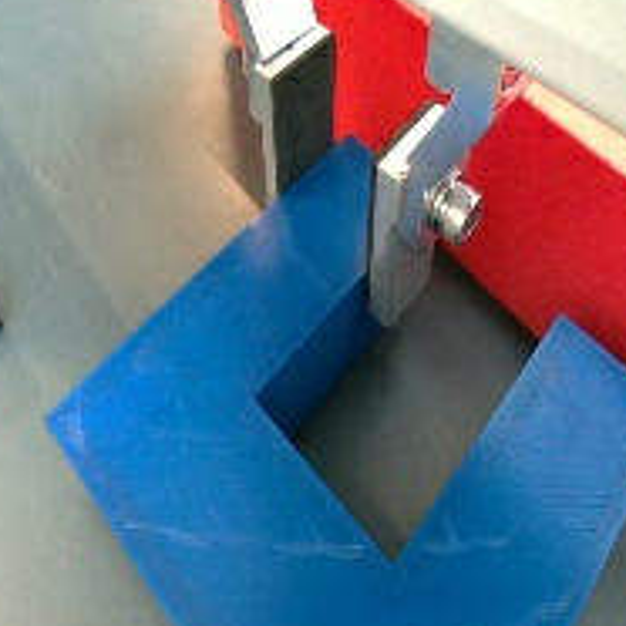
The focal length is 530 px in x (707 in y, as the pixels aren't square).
In this image, the depth of the spot at (116, 442) is roughly 11 cm.
Of the two, the spot at (217, 159) and the spot at (25, 301), the one nearest the camera is the spot at (25, 301).
The estimated depth of the spot at (402, 58) from the camera is 16 cm.
The 3D distance between the spot at (217, 159) and the spot at (82, 284) comes to 6 cm.
In the depth comparison of the spot at (82, 284) and the spot at (264, 291), the closer one is the spot at (264, 291).
From the viewpoint of this photo, the spot at (392, 395) is 15 cm away.
